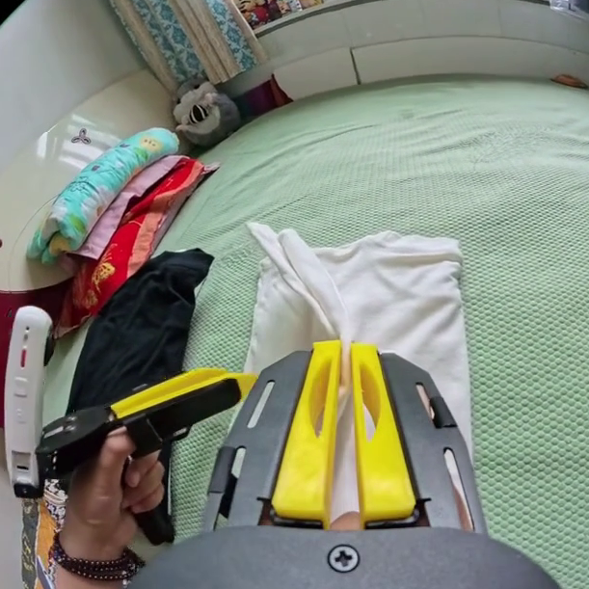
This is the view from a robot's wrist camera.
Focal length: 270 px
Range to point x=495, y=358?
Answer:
About 212 millimeters.
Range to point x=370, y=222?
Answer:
About 414 millimeters.
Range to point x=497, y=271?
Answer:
About 268 millimeters.
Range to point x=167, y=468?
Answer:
About 302 millimeters.
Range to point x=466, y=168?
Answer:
About 416 millimeters.
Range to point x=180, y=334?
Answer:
About 394 millimeters.
